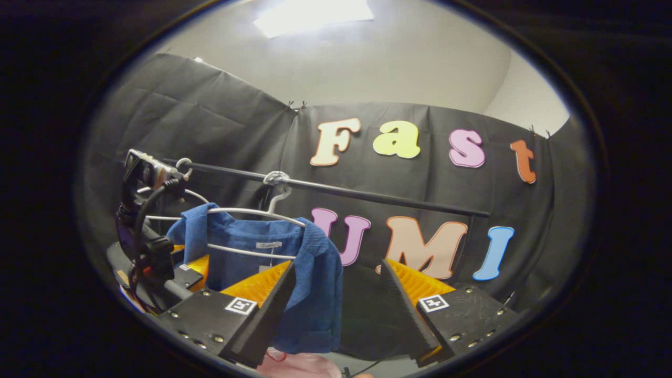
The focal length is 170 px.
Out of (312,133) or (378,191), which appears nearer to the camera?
(378,191)

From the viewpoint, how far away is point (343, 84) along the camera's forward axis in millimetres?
1033

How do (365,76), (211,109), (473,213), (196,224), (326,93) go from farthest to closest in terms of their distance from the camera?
(326,93) > (365,76) > (211,109) > (473,213) > (196,224)

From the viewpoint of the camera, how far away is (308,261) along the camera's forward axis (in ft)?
1.075

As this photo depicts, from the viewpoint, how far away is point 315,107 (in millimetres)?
1099

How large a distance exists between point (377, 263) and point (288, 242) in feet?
1.531

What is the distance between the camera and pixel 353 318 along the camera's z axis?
0.599m

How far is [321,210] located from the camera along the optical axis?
0.800 m

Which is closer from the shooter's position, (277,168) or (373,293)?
(373,293)

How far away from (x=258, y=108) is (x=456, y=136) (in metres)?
1.157

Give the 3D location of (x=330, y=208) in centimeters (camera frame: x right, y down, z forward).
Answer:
(-2.9, 8.0, 78.4)

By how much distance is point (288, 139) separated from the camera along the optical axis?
1.052 meters

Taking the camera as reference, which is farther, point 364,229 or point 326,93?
point 326,93

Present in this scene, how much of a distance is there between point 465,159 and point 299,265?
0.820m

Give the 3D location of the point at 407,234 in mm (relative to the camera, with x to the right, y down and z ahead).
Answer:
(286, 189, 615)

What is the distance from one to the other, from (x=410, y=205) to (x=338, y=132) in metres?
0.751

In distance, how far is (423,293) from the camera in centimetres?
7.9

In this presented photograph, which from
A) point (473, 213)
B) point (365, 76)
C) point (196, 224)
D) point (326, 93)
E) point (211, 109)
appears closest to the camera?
point (196, 224)

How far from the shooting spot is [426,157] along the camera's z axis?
681 millimetres

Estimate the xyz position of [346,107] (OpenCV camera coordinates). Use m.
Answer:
(0.066, -0.638, 0.974)

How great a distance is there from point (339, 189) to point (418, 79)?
1181 millimetres

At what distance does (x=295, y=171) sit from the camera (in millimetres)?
945

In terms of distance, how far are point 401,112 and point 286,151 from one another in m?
0.766
